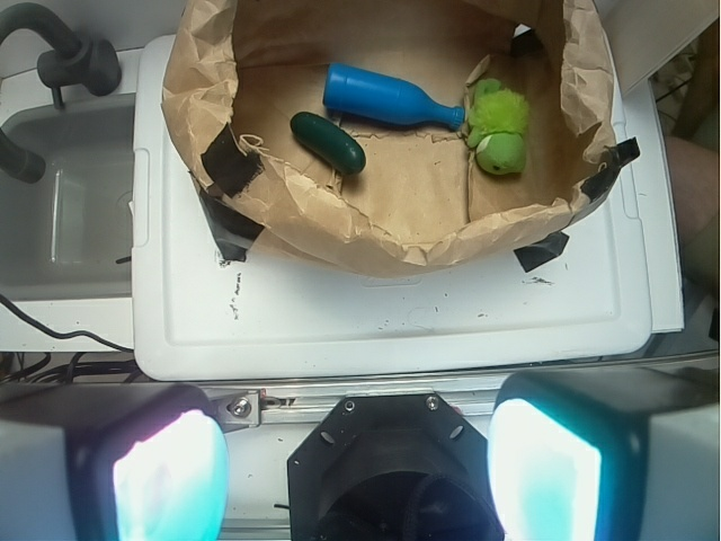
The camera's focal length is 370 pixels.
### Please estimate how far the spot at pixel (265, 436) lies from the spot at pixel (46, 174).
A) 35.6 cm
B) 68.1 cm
A

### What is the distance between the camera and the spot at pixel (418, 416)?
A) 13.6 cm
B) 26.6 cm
B

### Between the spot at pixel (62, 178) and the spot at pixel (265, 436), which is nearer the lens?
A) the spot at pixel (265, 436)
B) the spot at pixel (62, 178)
A

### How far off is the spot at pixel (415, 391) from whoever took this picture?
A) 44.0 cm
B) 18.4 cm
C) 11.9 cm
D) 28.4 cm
D

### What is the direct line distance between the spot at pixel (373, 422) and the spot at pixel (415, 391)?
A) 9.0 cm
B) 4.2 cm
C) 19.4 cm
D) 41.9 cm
B

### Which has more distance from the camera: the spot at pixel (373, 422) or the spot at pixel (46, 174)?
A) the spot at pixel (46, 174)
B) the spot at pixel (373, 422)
A

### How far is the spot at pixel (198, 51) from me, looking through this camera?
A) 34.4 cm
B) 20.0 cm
B

